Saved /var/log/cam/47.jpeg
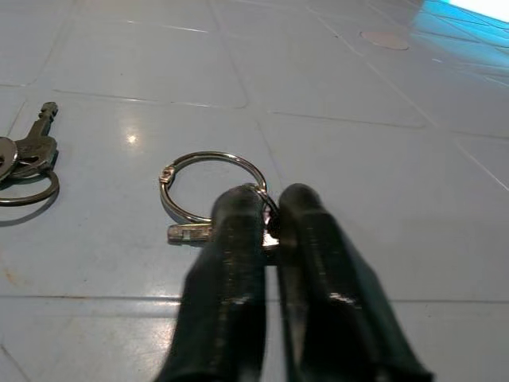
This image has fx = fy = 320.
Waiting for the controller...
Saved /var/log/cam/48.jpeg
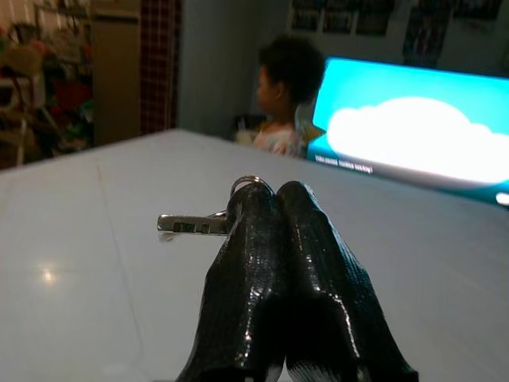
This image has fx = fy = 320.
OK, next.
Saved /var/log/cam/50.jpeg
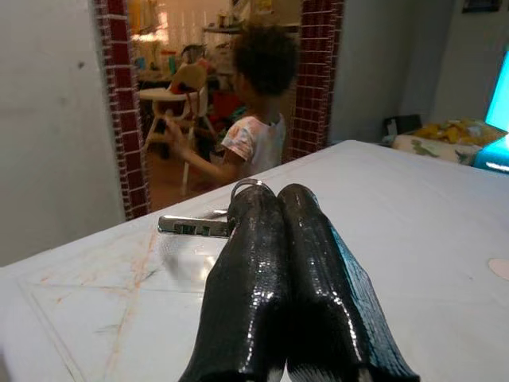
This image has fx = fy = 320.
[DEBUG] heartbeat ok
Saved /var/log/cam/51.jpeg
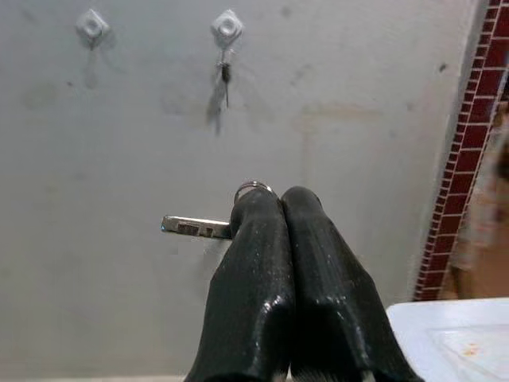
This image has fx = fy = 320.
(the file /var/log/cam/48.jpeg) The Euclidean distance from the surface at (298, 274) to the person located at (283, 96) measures 983 millimetres.
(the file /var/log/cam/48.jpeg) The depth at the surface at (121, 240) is 352 millimetres.
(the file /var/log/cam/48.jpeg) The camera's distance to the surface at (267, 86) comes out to 998 millimetres.
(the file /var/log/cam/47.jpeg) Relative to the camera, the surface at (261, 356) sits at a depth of 70 millimetres.
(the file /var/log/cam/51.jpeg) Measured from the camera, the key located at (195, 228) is 107 millimetres away.
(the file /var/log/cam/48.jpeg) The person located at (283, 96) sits 995 millimetres from the camera.
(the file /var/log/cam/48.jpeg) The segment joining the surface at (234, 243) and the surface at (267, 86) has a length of 989 millimetres.
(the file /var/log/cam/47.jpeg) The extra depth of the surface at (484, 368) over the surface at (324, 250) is 20 millimetres.
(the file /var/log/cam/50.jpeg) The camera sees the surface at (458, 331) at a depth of 255 millimetres.
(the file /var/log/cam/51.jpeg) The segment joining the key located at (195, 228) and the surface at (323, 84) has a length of 575 millimetres.
